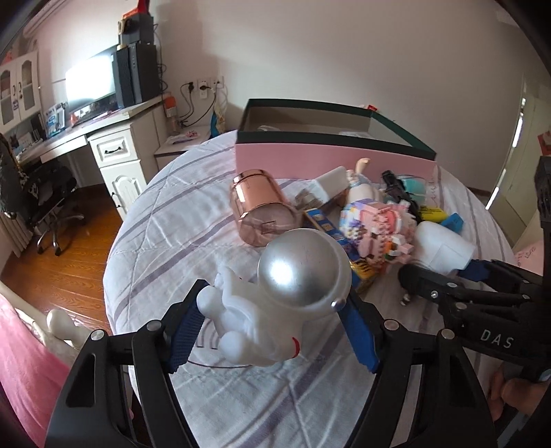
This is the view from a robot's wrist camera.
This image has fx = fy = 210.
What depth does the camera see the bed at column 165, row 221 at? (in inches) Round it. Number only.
7

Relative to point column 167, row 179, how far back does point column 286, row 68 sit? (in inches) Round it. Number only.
32

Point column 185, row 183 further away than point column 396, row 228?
Yes

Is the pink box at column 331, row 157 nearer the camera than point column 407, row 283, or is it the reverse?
point column 407, row 283

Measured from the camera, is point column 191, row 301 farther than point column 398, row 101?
No

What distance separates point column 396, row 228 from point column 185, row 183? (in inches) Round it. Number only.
9

